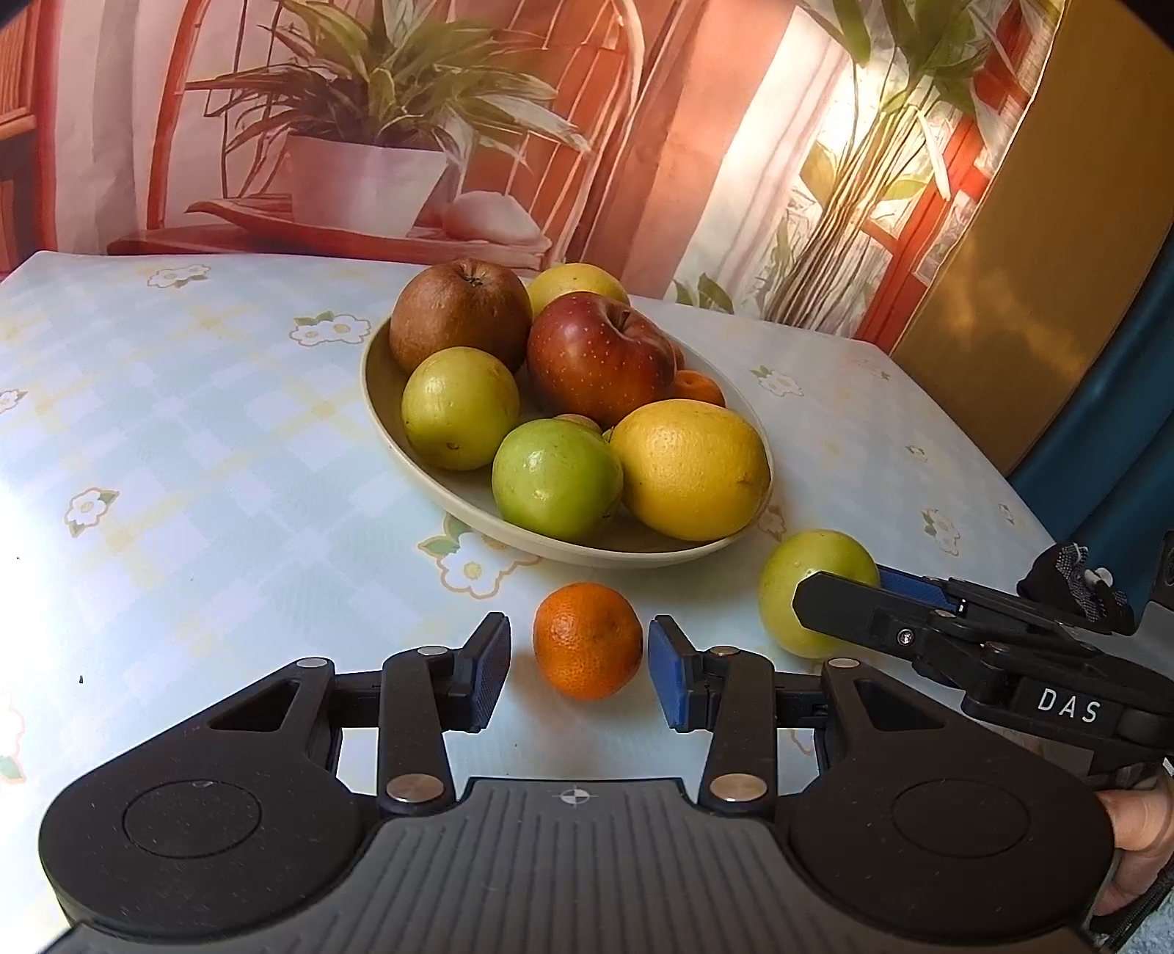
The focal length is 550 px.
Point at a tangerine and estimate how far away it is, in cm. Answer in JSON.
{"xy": [588, 639], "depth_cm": 14.9}
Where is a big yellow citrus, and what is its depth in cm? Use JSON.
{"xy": [690, 470], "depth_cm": 18.5}
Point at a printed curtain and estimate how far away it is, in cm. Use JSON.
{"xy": [441, 111], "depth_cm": 35.1}
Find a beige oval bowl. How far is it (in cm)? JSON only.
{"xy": [393, 437], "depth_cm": 19.0}
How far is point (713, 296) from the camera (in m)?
0.569
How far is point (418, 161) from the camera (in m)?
0.379
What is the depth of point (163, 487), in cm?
16.6
